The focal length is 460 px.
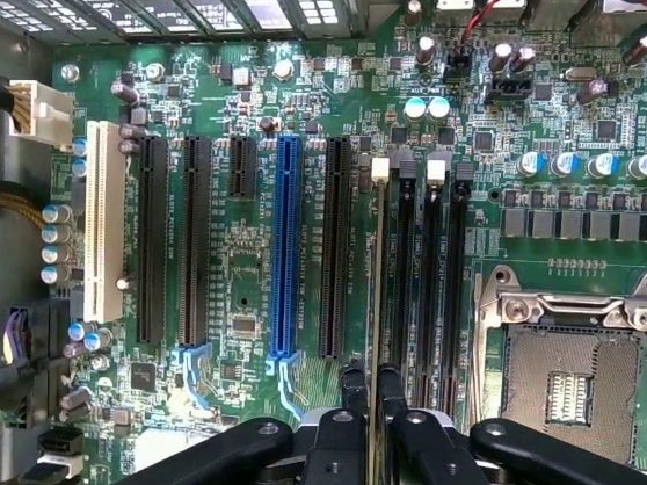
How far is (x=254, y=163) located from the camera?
19.5cm

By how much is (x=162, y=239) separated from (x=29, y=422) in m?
0.094

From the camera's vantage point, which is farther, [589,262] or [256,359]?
[256,359]

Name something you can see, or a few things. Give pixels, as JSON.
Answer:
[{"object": "long thin green ram stick", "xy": [376, 281]}]

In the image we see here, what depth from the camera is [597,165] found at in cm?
16.8

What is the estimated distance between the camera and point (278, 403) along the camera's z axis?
19.8 cm

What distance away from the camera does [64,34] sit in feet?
0.656

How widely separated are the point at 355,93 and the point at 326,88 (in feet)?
0.041

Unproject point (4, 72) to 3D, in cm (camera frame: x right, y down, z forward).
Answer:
(-13.7, -7.3, 19.8)

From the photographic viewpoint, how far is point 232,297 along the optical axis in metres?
0.201

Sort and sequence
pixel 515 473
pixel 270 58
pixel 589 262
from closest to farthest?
pixel 515 473 → pixel 589 262 → pixel 270 58

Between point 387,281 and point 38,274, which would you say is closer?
point 387,281

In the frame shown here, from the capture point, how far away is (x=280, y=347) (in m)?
0.188

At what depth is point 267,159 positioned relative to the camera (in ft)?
0.647

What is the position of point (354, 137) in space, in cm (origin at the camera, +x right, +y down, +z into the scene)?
(1.3, -4.4, 19.1)

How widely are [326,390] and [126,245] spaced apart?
0.110m

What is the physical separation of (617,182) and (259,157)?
144 millimetres

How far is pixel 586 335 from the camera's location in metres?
0.174
